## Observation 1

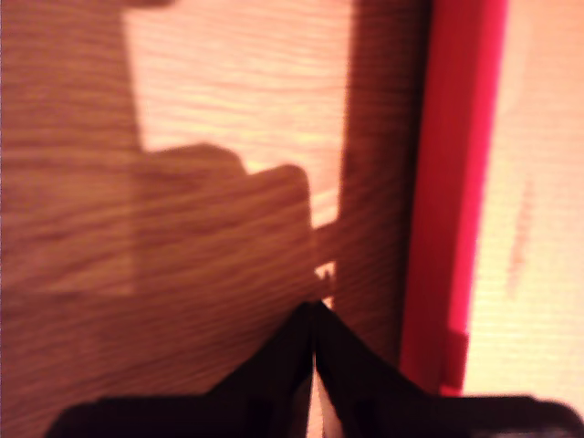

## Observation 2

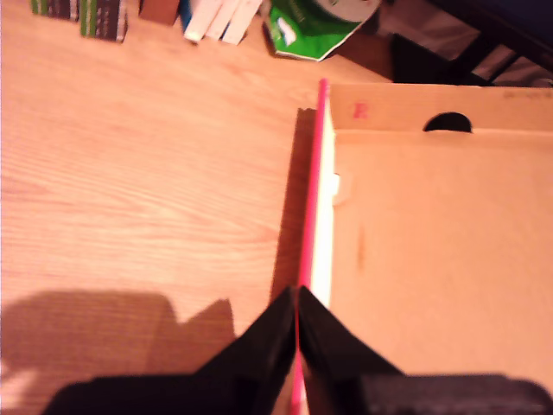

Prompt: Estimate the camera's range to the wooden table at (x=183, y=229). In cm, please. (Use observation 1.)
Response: 11.6cm.

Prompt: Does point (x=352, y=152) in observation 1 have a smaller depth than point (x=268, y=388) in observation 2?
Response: No.

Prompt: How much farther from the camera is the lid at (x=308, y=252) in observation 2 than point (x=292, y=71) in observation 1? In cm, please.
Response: 9.7cm.

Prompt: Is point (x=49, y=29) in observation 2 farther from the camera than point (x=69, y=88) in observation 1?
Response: Yes.

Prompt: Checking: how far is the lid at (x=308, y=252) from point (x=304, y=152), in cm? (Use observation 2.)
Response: 15.2cm.

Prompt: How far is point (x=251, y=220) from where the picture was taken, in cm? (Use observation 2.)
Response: 29.1cm.

